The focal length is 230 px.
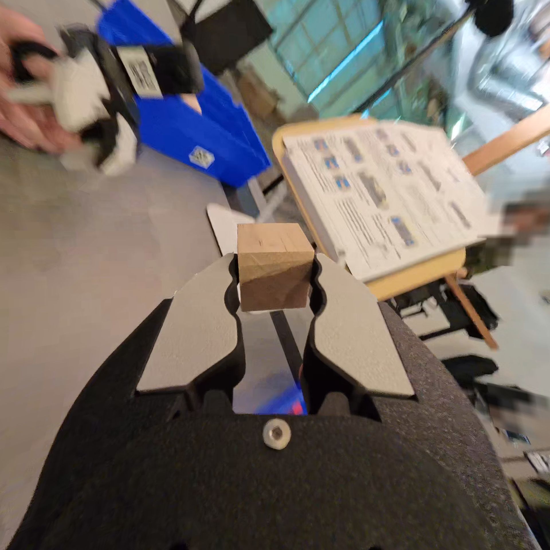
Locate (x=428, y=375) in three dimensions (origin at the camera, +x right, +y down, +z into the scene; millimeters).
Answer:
(44, 29, 65)

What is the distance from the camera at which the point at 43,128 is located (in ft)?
0.69

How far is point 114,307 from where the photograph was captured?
23.4 centimetres

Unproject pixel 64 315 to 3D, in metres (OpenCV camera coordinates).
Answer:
(-0.182, 0.035, 0.200)

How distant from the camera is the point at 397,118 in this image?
473.5cm

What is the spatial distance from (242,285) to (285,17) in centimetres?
609.1

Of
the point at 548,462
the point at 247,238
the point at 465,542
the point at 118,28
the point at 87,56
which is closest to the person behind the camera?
the point at 465,542

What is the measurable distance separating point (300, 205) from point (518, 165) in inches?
161.35

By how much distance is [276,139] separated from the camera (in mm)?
403

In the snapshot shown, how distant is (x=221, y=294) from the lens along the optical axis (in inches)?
3.70

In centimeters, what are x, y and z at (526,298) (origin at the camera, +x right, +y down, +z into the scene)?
(346.1, 32.5, 317.7)

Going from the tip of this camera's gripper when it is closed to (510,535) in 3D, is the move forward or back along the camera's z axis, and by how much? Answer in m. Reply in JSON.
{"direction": "back", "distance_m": 0.103}

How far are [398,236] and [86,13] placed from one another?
2.335ft

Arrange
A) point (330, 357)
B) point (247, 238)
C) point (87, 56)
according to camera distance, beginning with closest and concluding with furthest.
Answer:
point (330, 357)
point (247, 238)
point (87, 56)

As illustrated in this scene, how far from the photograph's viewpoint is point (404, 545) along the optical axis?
36 mm

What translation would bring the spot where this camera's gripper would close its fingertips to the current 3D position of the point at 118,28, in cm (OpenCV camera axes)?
(-26.3, -40.3, 24.4)

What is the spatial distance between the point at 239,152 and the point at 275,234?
15.97 inches

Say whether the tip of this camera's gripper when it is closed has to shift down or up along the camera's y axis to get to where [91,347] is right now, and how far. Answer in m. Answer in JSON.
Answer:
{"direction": "down", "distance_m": 0.075}

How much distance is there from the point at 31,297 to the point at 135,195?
0.18 m

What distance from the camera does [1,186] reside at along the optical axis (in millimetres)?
209

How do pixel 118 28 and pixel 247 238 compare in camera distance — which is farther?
pixel 118 28

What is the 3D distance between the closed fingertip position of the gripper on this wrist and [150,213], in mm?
265

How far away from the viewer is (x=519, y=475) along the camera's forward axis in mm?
4157

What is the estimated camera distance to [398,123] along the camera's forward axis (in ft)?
1.53

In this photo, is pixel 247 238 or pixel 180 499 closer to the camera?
pixel 180 499

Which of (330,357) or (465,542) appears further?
(330,357)

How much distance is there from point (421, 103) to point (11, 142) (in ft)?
18.31
